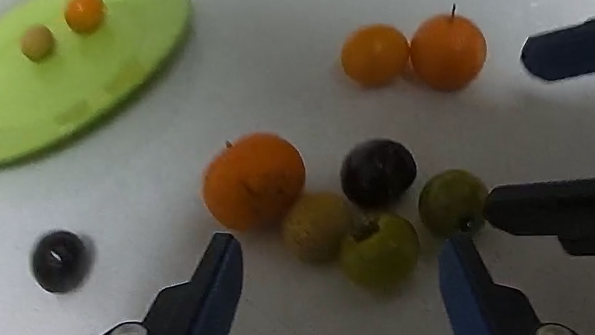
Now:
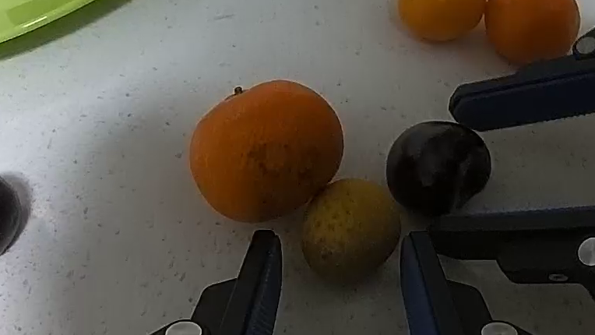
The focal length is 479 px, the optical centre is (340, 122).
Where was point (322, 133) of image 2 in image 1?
[287, 162]
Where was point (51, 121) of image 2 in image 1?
[101, 193]
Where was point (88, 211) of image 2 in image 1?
[138, 248]
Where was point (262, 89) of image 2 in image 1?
[243, 140]
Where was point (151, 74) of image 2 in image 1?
[169, 149]
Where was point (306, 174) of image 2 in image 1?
[280, 189]
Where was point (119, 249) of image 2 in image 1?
[164, 269]
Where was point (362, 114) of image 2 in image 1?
[325, 150]
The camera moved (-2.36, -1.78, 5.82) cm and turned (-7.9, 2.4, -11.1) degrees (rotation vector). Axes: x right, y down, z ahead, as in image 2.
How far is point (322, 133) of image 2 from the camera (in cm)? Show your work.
In image 1: (287, 162)
Lens distortion: small
With the camera's turn undone = (287, 162) rotated by (7.9, -2.4, 11.1) degrees = (266, 83)
Disparity in x = 266 - 322 = -56 px
Pixels from centre = 266 - 340 = -74 px
Depth = (focal length * move right - pixels from centre * move ahead) / disparity = (479 * (-2.36) - (-74) * 5.82) / (-56) = (-1130.44 - (-430.68)) / (-56) = -699.76 / (-56) = 12.5 cm
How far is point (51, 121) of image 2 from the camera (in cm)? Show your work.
In image 1: (101, 193)
Lens distortion: too large to triangulate
Depth by eye ≈ 15.4 cm
